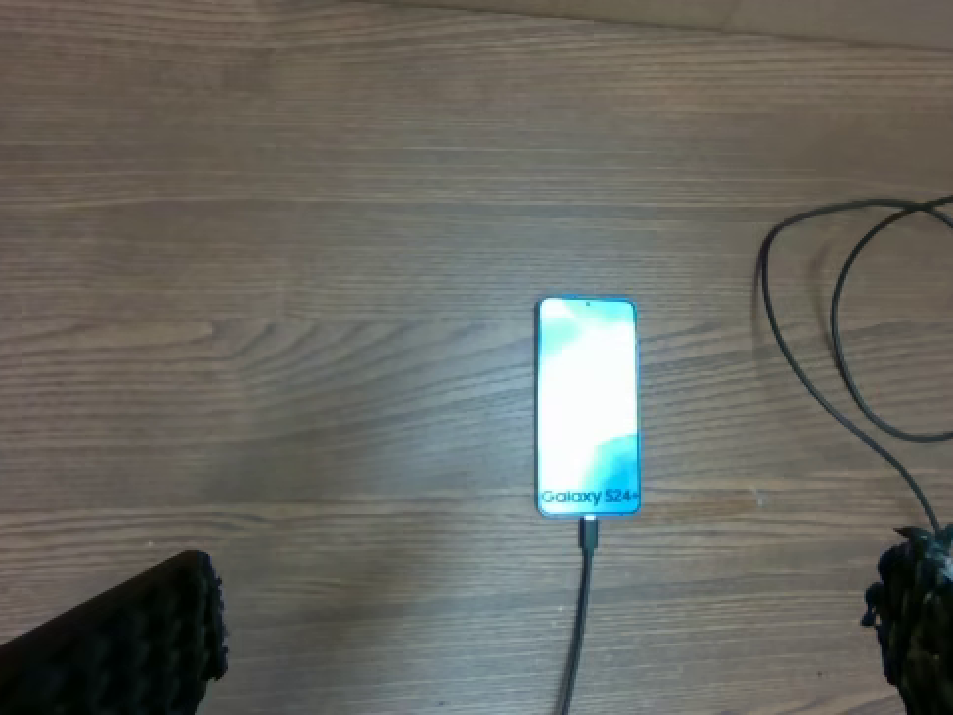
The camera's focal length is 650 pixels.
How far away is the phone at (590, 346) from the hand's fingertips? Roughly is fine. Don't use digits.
Thirty-nine centimetres.
